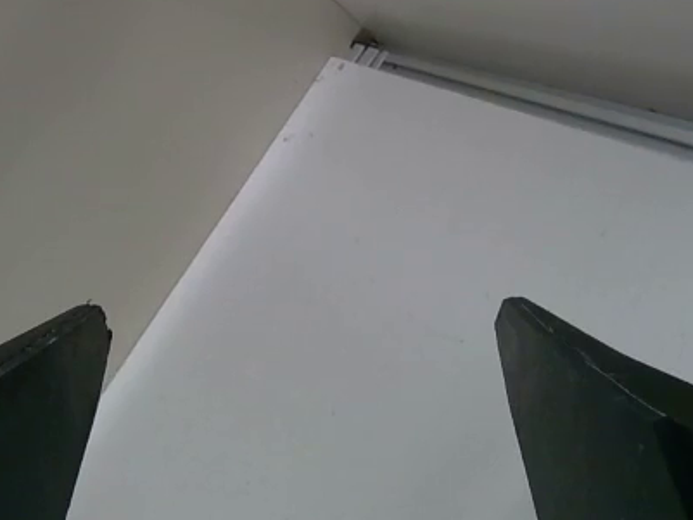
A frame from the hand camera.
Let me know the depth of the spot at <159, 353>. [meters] 0.745m
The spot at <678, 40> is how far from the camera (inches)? 16.4in
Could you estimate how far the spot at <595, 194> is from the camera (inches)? 18.6in
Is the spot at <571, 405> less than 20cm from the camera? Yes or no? Yes
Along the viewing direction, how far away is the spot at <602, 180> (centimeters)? 47.5cm
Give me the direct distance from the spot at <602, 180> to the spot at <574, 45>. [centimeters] 10.8cm
